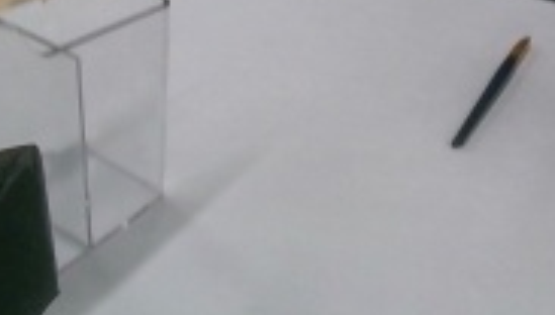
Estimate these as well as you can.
point (110,243) camera distance	0.247 metres.
depth to point (332,207)	0.277 metres.
viewer distance to point (471,116)	0.339 metres.
point (110,243) ↔ point (435,237) distance	0.127 metres.
